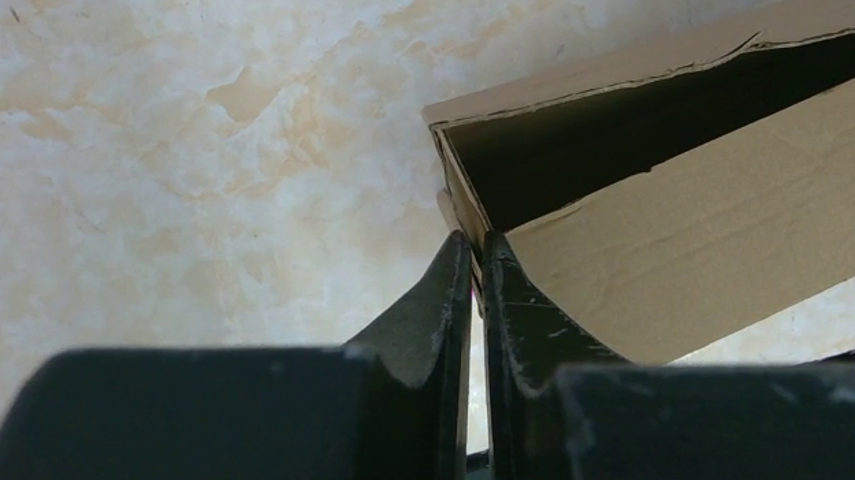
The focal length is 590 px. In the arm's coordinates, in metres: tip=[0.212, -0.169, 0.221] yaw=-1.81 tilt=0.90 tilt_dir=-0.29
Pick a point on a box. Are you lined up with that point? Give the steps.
Box: at (707, 170)
Spot straight below the gripper: (454, 213)
Error right in the picture: about 0.073 m
Error up in the picture: about 0.021 m
Picture right, in the arm's axes = (cos(yaw), sin(yaw)) = (cos(-1.81), sin(-1.81)) = (-0.237, -0.972)
Picture up, in the arm's axes = (-sin(yaw), cos(yaw)) = (0.972, -0.237)
Move = error right * picture right + error up * picture up = 0.073 * (-0.237, -0.972) + 0.021 * (0.972, -0.237) = (0.003, -0.076) m
New position = tip + move = (0.212, -0.169) + (0.003, -0.076) = (0.215, -0.245) m
Length of the move = sqrt(0.003^2 + (-0.076)^2) = 0.076 m
Lined up (within 0.02 m)? 0.076 >= 0.02, so no
